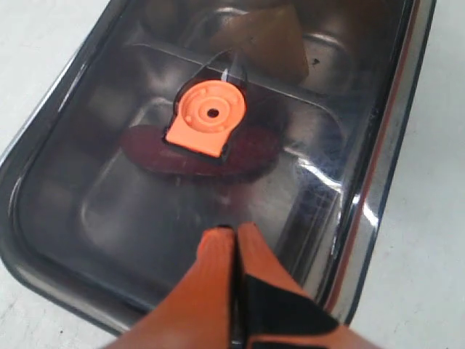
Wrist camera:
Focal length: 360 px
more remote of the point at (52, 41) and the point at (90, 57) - The point at (52, 41)
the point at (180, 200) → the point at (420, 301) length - 14.0 cm
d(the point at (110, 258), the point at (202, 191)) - 6.4 cm
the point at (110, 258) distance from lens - 20.2 cm
